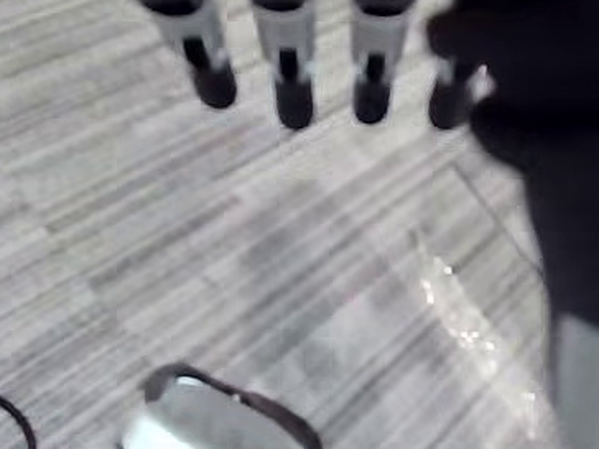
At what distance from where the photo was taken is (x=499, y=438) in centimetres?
57.5

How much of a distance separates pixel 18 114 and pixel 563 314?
57.6 cm

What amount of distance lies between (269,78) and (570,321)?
0.60 metres

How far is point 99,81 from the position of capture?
0.56m

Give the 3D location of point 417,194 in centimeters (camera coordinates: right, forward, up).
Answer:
(15.6, 64.2, 4.1)

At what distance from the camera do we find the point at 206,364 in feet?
1.66

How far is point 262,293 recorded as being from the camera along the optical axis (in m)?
0.54

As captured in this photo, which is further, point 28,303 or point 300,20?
point 28,303

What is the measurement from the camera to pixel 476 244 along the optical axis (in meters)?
0.65

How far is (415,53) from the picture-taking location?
0.71 m

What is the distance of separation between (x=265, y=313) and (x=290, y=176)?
0.540ft

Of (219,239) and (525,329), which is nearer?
(219,239)

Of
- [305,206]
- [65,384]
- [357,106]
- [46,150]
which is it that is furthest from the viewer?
[305,206]

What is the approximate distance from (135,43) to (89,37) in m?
0.05

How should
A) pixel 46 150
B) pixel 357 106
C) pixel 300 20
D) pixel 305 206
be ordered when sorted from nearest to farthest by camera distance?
pixel 300 20, pixel 357 106, pixel 46 150, pixel 305 206

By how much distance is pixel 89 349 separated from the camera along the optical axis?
48.2 cm

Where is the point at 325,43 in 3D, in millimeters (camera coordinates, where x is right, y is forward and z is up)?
(35, 668, 247)

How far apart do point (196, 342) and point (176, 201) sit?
0.495ft

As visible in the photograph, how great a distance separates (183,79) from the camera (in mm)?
590

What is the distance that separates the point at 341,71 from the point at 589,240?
2.115ft

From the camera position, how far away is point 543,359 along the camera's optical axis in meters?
0.63

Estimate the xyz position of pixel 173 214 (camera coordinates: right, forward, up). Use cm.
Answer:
(-13.3, 54.0, 1.2)

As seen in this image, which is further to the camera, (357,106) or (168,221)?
(168,221)
